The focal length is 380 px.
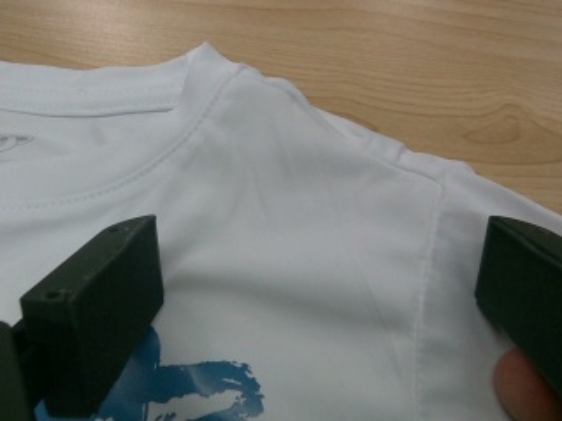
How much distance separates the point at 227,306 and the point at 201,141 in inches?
1.90

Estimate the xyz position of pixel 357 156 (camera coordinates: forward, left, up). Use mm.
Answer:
(104, -21, 15)

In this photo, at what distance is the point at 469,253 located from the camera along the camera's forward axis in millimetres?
91

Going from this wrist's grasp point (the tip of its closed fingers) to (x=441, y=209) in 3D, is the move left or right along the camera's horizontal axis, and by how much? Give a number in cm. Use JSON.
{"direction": "right", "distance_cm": 3.0}

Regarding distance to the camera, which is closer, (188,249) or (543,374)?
(543,374)

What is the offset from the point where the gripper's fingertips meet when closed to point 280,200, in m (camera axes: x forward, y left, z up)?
(-0.012, 0.011, 0.009)

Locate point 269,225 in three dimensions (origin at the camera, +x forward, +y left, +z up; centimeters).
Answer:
(9.7, 0.3, -0.4)

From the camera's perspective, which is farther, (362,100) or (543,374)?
(362,100)

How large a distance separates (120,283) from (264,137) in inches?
2.24

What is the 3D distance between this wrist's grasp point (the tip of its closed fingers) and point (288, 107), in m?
0.04

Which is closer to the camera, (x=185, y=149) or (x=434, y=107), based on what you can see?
(x=185, y=149)

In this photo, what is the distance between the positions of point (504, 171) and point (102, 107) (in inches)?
5.09

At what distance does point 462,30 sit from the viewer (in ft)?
0.49

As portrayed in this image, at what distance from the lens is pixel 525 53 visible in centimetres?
14.2

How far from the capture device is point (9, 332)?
5.6cm

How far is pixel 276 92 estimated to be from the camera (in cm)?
11.8

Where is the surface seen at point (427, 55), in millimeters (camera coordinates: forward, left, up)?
(143, -56, 59)

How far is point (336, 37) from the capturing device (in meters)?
0.15

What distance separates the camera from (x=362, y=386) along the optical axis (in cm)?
7.9

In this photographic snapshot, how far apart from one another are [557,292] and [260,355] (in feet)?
0.19

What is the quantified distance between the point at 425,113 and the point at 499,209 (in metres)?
0.05

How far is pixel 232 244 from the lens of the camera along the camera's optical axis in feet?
0.31

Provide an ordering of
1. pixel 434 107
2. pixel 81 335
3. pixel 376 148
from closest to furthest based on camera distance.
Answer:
pixel 81 335
pixel 376 148
pixel 434 107

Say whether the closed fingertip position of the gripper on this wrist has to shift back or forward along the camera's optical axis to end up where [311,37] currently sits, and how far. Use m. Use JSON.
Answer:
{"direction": "forward", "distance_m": 0.038}

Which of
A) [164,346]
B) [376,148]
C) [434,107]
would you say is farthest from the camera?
[434,107]

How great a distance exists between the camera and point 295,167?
0.10 m

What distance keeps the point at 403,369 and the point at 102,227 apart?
0.08 metres
